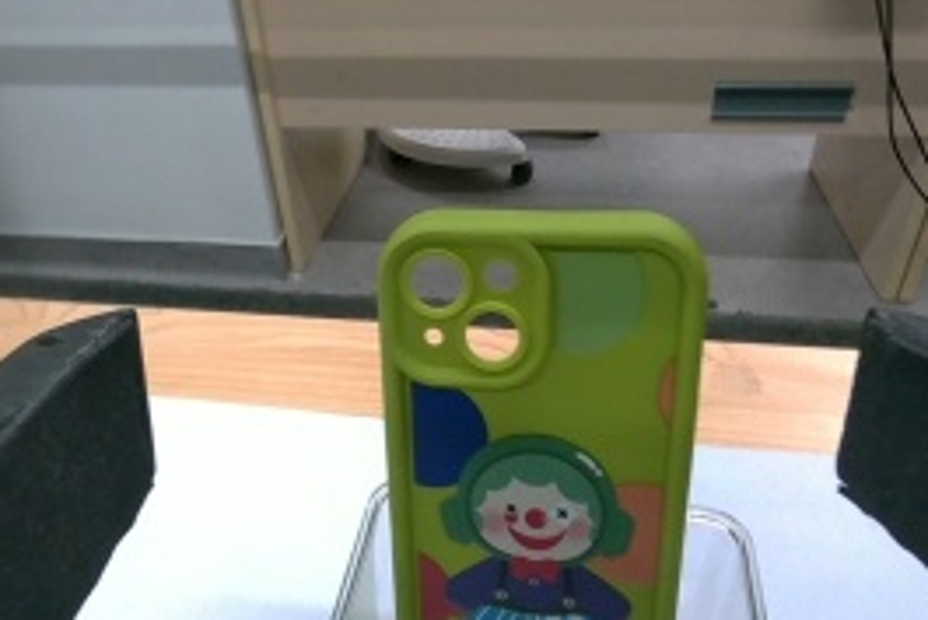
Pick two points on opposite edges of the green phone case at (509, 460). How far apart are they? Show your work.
True size ≈ 7.6 cm
Edge pixels: (386, 460), (691, 460)
Size in the image = 691 - 386 = 305 px
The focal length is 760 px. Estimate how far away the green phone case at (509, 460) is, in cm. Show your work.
Distance from the camera = focal length × true size / size in the image = 760 × 7.6 / 305 = 18.9 cm
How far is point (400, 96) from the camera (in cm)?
136.8
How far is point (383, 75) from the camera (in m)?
1.349
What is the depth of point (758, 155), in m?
1.974
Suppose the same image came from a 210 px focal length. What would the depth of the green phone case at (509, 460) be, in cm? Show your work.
Distance from the camera = focal length × true size / size in the image = 210 × 7.6 / 305 = 5.2 cm
